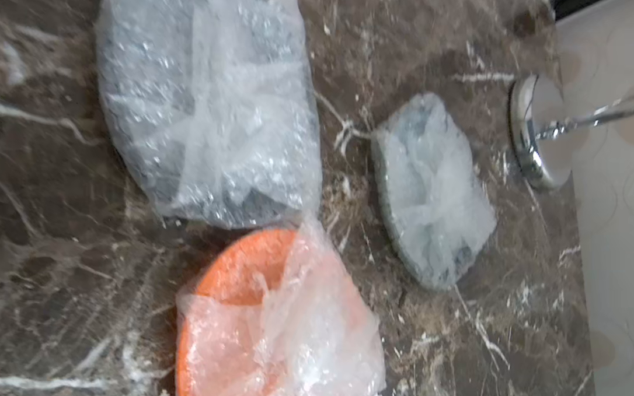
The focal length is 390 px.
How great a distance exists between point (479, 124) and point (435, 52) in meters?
0.099

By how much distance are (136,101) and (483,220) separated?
324 millimetres

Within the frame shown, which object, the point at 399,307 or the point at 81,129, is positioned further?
the point at 399,307

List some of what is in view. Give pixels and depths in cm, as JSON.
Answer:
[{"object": "bubble wrap", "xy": [284, 358], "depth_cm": 20.8}]

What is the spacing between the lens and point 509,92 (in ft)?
1.965

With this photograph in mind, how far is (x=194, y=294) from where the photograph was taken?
197 mm

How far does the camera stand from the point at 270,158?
23.6cm

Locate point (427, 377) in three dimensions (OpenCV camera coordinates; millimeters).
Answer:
(94, 151, 367)

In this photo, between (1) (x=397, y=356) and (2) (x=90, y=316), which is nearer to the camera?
(2) (x=90, y=316)

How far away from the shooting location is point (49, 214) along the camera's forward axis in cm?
16.7

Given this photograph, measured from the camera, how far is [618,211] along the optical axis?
2.439 ft

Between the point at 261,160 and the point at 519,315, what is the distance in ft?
1.367

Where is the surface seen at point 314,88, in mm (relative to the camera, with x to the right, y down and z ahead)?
(-6, -79, 325)

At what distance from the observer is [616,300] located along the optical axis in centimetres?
72.3

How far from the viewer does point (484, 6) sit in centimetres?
58.4

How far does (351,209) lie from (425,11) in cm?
25.2

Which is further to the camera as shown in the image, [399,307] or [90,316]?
[399,307]

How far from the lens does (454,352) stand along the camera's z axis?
1.327ft
